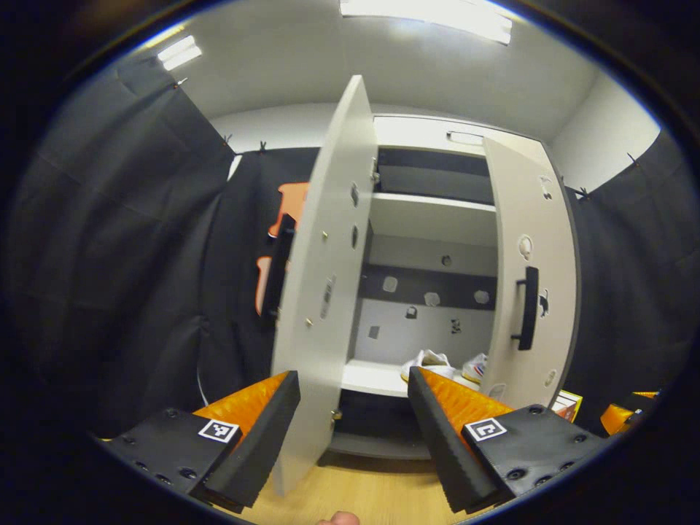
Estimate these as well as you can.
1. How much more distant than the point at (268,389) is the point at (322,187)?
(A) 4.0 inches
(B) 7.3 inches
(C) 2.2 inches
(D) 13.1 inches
A
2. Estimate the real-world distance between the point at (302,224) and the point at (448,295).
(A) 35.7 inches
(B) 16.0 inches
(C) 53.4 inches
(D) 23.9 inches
D
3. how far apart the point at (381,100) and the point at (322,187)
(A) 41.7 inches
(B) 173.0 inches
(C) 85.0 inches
C
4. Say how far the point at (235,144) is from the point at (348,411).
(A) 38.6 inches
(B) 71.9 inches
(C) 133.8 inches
B
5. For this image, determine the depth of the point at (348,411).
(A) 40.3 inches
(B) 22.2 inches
B
